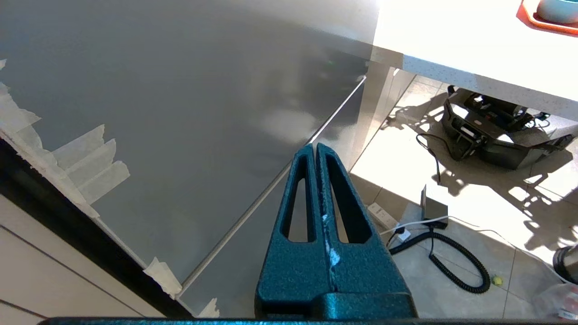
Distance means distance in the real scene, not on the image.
Input: Next, the distance between pixel (522, 294) and pixel (457, 178). Tell me briefly.
Output: Straight-line distance, pixel (522, 294) to pixel (457, 178): 573 mm.
Input: Which of these two is further from the camera: pixel (499, 279), pixel (361, 25)? Use a full sentence.
Output: Between pixel (361, 25) and pixel (499, 279), the one that lies farther from the camera is pixel (499, 279).
Input: What's the 3D distance pixel (361, 25) to pixel (462, 73)? Use a full sentence.
Output: The vector from pixel (361, 25) to pixel (462, 73) has a length of 246 mm.
Input: Quick one: depth of pixel (522, 294)? Tell me briefly.
Output: Pixel (522, 294) sits 1095 mm from the camera.
Input: How far is pixel (514, 212) to pixel (515, 285)? Use a full sentence.
Output: Taking depth into account, pixel (514, 212) and pixel (515, 285) are 364 mm apart.
Input: Could you figure out which of pixel (514, 212) and pixel (515, 285) is farther away? Use a full sentence.
Output: Between pixel (514, 212) and pixel (515, 285), the more distant from the lens is pixel (514, 212).
Input: Pixel (462, 73) — depth? Tell me briefly.
Output: Along the camera's viewing axis, pixel (462, 73) is 614 mm out.
Input: Quick one: depth of pixel (457, 178)? Tell me briefly.
Output: The range from the camera to pixel (457, 178) is 1481 mm.
